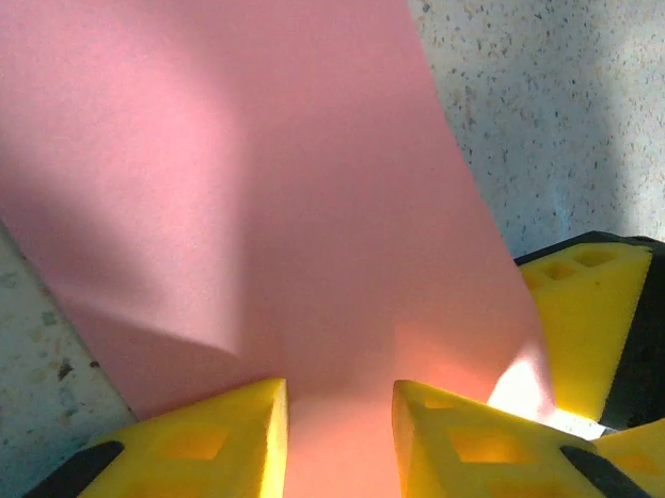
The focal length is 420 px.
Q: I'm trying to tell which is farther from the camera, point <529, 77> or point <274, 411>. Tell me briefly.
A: Farther: point <529, 77>
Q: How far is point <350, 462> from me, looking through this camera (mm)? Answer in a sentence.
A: The depth is 108 millimetres.
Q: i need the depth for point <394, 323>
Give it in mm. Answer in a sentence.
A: It's 113 millimetres away.
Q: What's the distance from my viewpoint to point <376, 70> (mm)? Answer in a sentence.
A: It's 104 millimetres away.
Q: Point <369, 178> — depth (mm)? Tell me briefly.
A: 105 millimetres.
